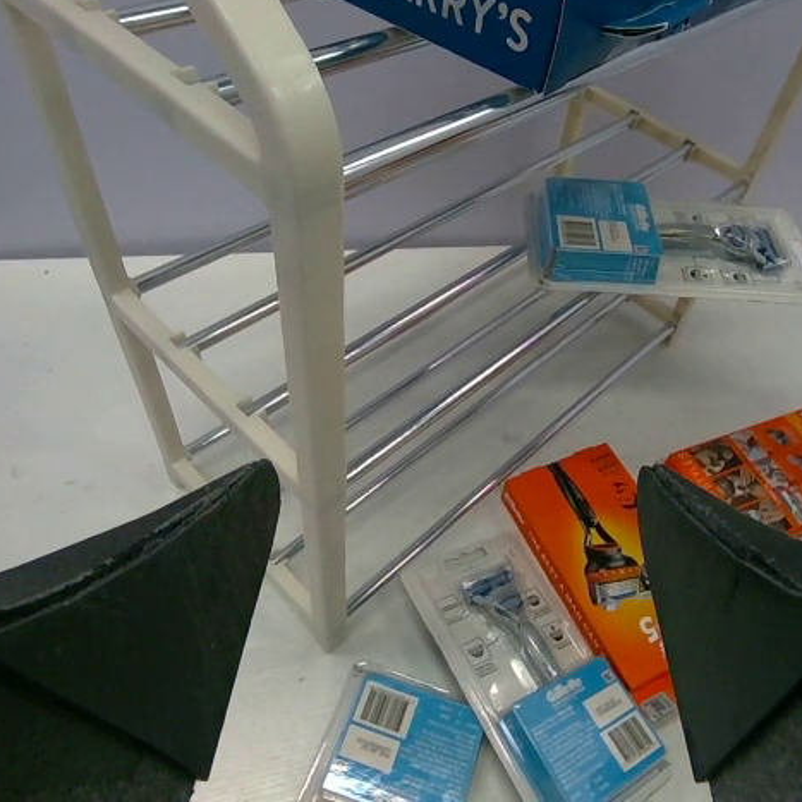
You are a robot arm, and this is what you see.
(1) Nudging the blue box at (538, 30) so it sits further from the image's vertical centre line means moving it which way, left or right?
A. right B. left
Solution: A
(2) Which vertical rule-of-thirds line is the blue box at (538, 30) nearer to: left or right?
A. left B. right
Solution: B
